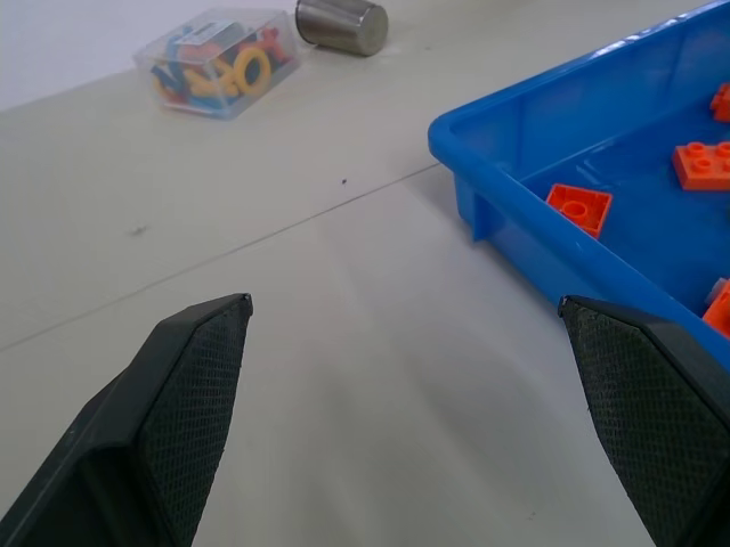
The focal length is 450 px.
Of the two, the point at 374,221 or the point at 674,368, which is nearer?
the point at 674,368

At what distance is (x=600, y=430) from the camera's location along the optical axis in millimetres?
85

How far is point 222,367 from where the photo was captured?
8.3cm

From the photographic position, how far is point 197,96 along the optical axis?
0.408m

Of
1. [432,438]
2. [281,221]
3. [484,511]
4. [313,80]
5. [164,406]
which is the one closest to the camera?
[164,406]

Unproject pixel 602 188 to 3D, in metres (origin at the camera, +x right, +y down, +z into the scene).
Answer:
(0.134, -0.051, 0.246)

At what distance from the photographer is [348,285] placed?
237mm

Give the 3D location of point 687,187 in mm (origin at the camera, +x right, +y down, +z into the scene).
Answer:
(174, -50, 234)

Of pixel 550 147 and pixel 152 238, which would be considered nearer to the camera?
pixel 550 147

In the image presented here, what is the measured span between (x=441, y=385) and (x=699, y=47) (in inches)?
9.90

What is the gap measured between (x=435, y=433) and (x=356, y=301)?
81mm

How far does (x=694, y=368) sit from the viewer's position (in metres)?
0.064

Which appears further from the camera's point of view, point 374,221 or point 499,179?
point 374,221

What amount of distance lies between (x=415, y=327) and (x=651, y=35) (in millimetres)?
204

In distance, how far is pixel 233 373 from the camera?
88mm

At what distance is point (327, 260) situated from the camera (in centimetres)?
25.3

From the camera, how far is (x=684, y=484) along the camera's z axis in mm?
62

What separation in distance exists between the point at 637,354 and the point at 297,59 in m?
0.451

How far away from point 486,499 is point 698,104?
287mm

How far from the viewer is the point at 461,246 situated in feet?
0.791

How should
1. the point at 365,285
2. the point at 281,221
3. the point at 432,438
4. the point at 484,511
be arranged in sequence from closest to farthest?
the point at 484,511
the point at 432,438
the point at 365,285
the point at 281,221

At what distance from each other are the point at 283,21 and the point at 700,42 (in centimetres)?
33.9

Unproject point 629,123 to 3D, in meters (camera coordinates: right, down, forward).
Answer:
(0.164, -0.096, 0.269)
